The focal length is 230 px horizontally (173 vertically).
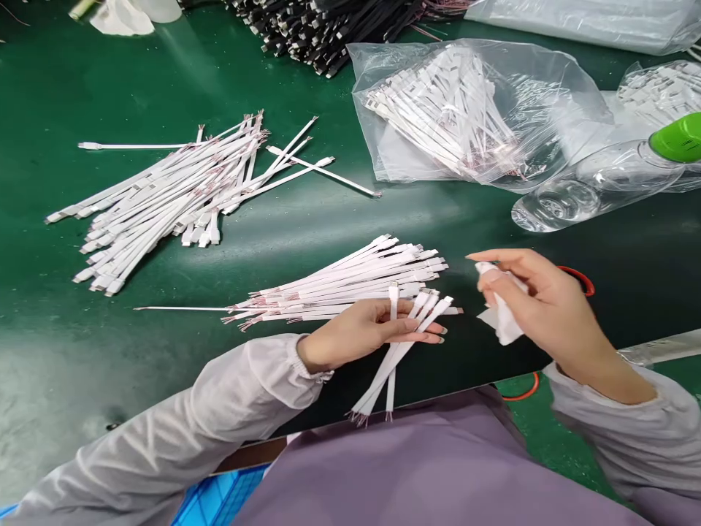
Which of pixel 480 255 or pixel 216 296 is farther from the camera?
pixel 216 296

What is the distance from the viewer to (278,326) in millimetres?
266

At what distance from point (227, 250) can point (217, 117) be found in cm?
28.1

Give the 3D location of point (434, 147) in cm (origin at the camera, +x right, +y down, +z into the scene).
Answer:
(11.3, -20.5, 30.8)

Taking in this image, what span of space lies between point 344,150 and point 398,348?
35.8 centimetres

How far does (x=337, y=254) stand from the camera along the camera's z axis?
0.29 meters

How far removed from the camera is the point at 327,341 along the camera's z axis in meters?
0.19

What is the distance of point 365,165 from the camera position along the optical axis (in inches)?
13.14

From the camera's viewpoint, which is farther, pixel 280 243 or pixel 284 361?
pixel 280 243

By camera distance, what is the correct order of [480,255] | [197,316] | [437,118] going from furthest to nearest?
1. [437,118]
2. [197,316]
3. [480,255]

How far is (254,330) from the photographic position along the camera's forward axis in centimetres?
26.7

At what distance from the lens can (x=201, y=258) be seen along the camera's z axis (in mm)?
292

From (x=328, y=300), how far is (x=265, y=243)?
0.13m

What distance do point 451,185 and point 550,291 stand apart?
0.24 metres

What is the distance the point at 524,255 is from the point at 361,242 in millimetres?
171

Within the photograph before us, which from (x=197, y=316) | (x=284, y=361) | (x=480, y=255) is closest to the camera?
(x=284, y=361)

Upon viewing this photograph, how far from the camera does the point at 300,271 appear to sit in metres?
0.29

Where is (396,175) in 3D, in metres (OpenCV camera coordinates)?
(0.062, -0.158, 0.313)

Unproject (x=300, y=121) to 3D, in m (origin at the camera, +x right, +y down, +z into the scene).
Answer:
(-0.077, -0.287, 0.353)

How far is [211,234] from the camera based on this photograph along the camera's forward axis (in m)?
0.29

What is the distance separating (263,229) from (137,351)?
23.2 cm

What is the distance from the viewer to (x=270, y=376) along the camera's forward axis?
7.14 inches
